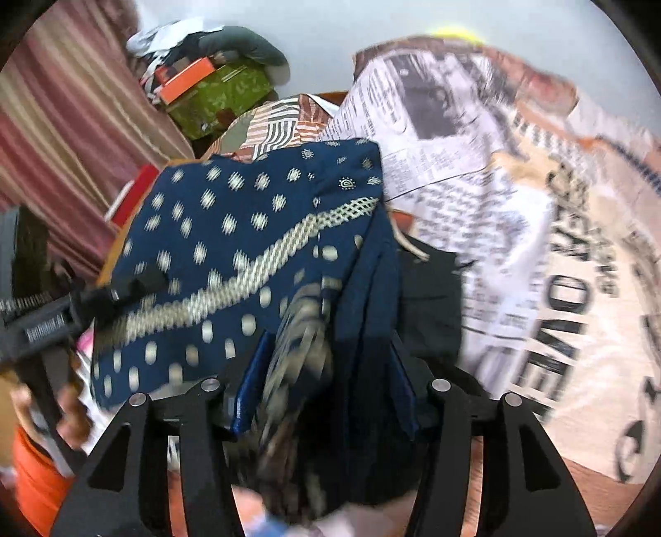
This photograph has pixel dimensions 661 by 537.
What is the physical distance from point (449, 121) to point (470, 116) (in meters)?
0.028

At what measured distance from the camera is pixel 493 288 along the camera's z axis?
0.511 feet

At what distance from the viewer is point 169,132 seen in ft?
3.587

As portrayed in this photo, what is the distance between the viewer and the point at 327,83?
104.8 centimetres

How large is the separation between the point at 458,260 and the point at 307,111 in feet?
1.932

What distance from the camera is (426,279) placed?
175 millimetres

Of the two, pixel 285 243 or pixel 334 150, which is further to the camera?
pixel 334 150

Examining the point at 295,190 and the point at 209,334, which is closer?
the point at 209,334

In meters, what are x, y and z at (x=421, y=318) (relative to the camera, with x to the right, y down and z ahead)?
(0.068, 0.030, 0.164)

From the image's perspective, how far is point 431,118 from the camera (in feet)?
0.698

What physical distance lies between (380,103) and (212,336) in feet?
0.912

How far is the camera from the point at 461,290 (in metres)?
0.173

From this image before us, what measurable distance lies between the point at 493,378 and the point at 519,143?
22.4 centimetres

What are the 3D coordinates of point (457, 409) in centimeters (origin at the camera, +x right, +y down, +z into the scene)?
(4.0, 4.1, 6.1)

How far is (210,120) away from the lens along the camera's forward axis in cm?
100.6

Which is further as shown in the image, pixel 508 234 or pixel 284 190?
pixel 284 190

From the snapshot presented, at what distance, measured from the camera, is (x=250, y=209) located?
0.672 feet
